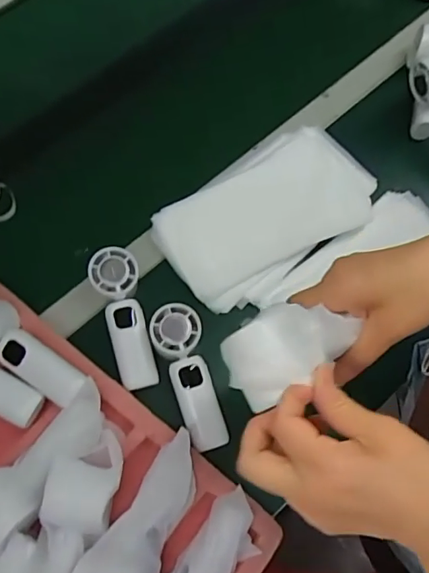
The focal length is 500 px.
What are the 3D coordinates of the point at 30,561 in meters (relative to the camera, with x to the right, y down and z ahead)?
(-0.166, 0.248, 0.422)

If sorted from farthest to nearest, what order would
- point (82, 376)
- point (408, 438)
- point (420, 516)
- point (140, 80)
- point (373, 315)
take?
point (140, 80), point (82, 376), point (373, 315), point (408, 438), point (420, 516)

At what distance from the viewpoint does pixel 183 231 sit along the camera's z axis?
0.612m

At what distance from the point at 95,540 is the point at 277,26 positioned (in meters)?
0.717

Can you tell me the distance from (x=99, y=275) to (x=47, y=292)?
19.0cm

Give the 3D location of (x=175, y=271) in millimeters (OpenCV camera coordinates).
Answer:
(-48, -16, 610)

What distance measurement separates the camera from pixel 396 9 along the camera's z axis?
0.819 m

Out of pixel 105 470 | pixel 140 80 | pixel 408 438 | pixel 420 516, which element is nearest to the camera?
pixel 420 516

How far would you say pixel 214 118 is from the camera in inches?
29.67

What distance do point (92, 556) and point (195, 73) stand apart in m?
0.633

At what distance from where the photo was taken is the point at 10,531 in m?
0.418

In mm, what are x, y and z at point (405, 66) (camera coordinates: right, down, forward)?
(264, -302, 737)

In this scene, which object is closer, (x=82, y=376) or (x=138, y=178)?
(x=82, y=376)

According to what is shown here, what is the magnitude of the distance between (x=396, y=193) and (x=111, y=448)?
465mm

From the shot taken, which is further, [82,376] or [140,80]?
[140,80]

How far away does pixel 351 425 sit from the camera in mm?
294

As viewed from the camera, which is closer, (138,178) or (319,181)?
(319,181)

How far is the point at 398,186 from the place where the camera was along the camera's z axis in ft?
2.150

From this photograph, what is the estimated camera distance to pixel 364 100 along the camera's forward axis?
2.360ft

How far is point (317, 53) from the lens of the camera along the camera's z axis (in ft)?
2.630

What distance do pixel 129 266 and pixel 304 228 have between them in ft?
0.761

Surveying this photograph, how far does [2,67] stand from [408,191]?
21.21 inches

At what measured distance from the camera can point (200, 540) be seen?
44.9 cm
